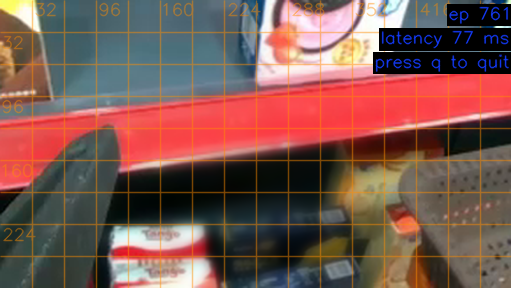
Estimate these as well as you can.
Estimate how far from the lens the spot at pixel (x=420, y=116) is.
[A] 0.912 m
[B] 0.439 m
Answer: [B] 0.439 m
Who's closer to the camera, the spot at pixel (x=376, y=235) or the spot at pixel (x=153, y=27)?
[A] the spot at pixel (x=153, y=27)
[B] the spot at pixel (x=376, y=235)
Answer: [A] the spot at pixel (x=153, y=27)
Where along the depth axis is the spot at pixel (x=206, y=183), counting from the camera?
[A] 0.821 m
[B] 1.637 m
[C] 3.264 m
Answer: [A] 0.821 m
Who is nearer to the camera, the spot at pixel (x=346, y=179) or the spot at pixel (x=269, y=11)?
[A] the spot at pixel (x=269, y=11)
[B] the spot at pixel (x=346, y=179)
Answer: [A] the spot at pixel (x=269, y=11)
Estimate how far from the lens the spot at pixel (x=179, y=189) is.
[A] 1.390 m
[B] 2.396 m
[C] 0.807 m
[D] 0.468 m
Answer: [C] 0.807 m
